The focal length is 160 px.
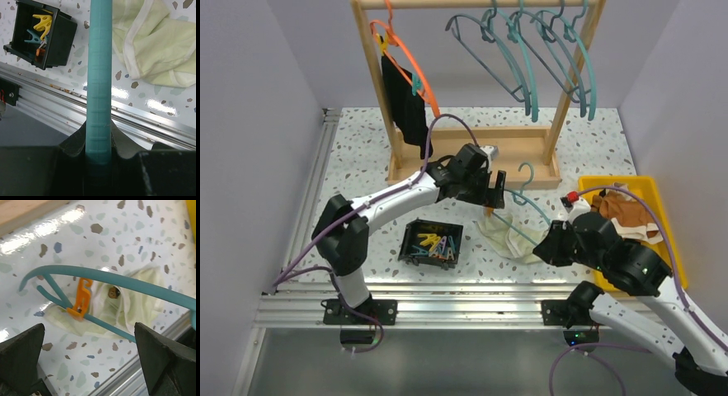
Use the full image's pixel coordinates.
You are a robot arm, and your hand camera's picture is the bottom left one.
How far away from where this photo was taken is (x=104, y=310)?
0.29 meters

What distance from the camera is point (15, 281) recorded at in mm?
225

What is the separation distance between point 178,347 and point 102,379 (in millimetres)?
280

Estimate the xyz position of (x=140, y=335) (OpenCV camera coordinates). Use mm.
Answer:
(35, 30, 128)

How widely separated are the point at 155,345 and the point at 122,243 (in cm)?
22.3

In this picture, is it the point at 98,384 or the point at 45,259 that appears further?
the point at 98,384

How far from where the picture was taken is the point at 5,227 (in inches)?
7.12

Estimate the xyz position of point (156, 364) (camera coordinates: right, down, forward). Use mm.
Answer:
(36, 41, 97)

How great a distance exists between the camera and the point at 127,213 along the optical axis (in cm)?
27.5

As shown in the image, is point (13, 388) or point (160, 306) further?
point (160, 306)

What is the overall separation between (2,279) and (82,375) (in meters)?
0.22

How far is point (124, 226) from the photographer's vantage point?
27.7 cm

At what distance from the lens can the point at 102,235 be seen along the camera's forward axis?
26.4 cm

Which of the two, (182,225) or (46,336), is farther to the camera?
(182,225)

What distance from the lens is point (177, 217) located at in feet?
1.05

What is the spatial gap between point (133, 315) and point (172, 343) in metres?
0.19

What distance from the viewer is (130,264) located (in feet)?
0.98
